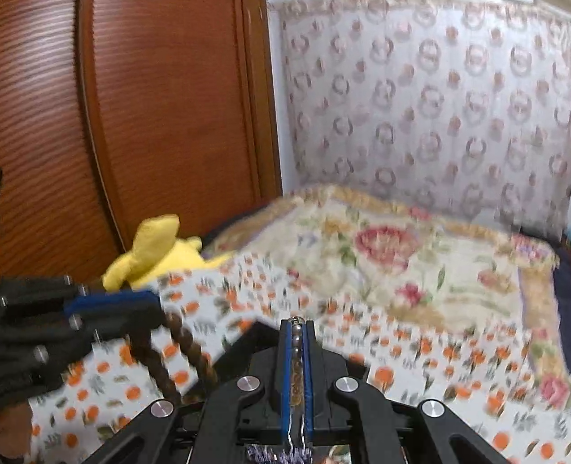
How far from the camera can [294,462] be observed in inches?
6.85

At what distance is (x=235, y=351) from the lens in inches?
10.04

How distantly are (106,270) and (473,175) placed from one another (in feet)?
6.84

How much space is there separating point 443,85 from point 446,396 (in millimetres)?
1856

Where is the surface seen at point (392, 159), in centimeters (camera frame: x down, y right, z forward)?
(-53.8, 75.9, 183.7)

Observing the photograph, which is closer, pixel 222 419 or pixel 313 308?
pixel 222 419

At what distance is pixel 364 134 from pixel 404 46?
0.74m

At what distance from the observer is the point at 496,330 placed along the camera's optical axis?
480mm

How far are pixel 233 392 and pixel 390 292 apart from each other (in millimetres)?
773

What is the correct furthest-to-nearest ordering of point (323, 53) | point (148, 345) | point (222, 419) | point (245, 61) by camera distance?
point (323, 53) → point (245, 61) → point (148, 345) → point (222, 419)

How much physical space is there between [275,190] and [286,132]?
0.51 metres

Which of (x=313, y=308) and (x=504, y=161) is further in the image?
(x=504, y=161)

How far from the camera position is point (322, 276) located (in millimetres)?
860

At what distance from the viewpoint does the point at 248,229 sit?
1.09 m

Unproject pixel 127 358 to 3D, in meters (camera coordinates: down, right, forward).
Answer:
(0.164, -0.218, 0.301)

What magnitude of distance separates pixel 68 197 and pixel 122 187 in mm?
188

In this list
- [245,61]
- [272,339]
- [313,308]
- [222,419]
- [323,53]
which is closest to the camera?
[222,419]

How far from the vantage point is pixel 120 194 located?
0.77 m

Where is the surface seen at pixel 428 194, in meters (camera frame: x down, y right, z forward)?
(-0.291, 1.020, 1.790)

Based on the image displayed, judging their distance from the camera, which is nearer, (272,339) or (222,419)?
(222,419)

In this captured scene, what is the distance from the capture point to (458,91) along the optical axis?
136.2 cm

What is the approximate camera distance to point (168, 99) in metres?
0.84

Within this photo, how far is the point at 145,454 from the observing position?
0.04 meters
